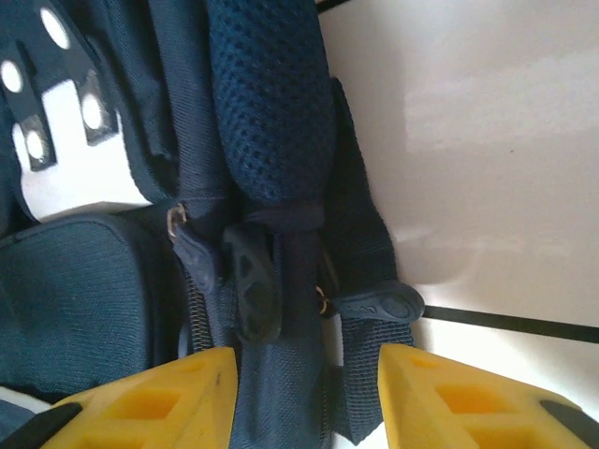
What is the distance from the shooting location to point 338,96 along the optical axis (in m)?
0.116

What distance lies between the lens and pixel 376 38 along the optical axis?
112 mm

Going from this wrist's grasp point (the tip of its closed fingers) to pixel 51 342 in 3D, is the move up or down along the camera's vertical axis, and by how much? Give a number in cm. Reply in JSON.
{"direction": "down", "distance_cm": 2.8}

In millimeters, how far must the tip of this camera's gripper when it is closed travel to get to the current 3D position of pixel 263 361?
19

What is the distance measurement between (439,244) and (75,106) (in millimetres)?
156

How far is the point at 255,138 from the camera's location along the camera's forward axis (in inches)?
3.77

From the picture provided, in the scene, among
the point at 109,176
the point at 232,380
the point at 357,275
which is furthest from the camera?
the point at 109,176

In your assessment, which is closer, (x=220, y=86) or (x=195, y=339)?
(x=220, y=86)

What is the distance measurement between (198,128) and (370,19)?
0.205 feet

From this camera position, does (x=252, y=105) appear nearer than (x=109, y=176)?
Yes

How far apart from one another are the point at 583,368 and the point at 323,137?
0.284 feet

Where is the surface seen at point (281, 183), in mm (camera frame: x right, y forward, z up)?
(-5, 99, 12)

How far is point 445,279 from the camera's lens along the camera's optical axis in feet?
0.351

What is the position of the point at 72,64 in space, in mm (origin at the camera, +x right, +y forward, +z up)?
(-92, 148, 66)

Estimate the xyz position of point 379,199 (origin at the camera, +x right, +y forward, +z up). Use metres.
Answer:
(0.026, 0.117, 0.009)

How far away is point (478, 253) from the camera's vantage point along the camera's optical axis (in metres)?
0.101

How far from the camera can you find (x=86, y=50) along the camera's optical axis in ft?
0.444

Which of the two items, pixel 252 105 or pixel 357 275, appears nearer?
pixel 252 105

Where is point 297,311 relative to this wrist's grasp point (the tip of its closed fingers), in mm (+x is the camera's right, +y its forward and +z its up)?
(-3, 13, 11)

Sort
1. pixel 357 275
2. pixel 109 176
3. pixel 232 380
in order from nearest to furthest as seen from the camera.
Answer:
pixel 232 380 < pixel 357 275 < pixel 109 176

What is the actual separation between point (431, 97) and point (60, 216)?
0.177 meters

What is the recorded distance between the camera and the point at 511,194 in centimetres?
9.4

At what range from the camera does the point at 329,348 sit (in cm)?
13.2

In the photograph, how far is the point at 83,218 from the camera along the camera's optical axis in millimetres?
155

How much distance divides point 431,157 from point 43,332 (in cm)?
22.1

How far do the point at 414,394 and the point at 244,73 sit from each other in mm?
81

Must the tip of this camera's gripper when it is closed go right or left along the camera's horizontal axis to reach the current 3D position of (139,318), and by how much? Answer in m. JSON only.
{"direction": "left", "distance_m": 0.061}
